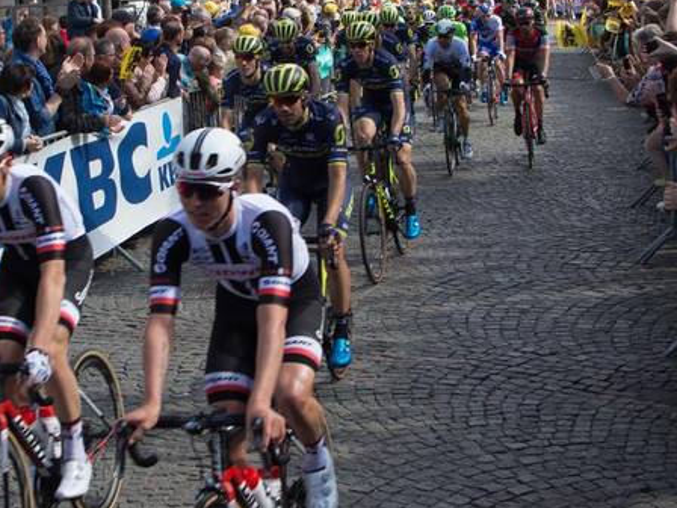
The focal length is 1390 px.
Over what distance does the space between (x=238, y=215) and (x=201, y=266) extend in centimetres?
28

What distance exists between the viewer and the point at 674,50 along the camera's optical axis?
995cm

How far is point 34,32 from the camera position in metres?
12.1

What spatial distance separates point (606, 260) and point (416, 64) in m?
12.8

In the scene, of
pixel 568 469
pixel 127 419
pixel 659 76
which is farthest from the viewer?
pixel 659 76

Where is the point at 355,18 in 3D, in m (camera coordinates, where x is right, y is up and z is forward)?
(0.15, 2.14, 12.66)

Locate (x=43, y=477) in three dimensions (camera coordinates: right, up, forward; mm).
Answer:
(-1259, -949, 5904)

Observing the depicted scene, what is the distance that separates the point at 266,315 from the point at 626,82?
14078 mm

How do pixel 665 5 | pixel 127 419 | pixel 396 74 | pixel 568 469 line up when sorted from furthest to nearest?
pixel 665 5 > pixel 396 74 > pixel 568 469 > pixel 127 419

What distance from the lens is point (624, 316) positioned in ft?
31.6

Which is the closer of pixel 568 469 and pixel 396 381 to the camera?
pixel 568 469

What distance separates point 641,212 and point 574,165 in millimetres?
3323

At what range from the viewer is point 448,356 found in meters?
8.91

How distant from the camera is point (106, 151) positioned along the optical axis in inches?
480

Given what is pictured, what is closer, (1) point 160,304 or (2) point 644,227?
(1) point 160,304

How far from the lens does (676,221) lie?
11.4 m

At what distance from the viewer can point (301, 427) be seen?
5.34 metres

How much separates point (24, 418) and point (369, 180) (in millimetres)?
6016

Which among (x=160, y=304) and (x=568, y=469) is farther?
(x=568, y=469)

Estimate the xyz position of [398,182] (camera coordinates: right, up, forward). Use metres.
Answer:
(0.51, 0.62, 11.97)

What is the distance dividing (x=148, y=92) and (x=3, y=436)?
897cm

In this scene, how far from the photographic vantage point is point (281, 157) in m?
9.53

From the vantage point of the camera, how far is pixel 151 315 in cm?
540
